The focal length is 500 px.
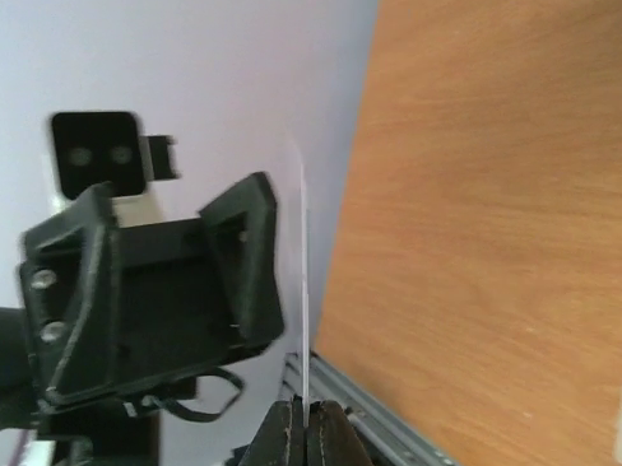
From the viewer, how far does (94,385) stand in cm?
17.2

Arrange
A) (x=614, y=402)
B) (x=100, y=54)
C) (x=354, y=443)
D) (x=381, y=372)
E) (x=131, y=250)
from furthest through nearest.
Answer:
1. (x=100, y=54)
2. (x=381, y=372)
3. (x=614, y=402)
4. (x=131, y=250)
5. (x=354, y=443)

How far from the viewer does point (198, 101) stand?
27.42 inches

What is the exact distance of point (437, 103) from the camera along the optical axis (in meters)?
0.53

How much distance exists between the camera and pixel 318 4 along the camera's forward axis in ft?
2.44

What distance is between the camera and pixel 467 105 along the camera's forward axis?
1.573 ft

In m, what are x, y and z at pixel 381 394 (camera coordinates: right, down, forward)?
(0.075, 0.172, 0.530)

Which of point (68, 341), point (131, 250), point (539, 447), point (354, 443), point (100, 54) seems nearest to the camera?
point (354, 443)

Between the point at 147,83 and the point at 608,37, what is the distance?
53.6 centimetres

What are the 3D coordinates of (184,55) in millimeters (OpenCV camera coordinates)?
(-173, -242, 685)

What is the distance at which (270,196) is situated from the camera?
6.77 inches

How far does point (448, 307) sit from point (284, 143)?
38.9 centimetres

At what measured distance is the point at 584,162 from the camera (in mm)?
348

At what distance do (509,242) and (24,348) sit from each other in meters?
0.34

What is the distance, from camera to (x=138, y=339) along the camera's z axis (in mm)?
196

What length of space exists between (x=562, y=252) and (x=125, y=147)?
292 millimetres

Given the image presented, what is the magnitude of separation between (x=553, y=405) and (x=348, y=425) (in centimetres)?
31.3

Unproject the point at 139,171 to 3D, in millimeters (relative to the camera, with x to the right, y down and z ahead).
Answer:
(-82, -30, 239)

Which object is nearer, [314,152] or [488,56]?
[488,56]

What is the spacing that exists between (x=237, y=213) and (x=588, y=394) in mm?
261

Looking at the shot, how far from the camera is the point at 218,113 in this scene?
70.8 cm

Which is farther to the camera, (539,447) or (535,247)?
(535,247)

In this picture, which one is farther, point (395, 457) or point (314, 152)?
point (314, 152)
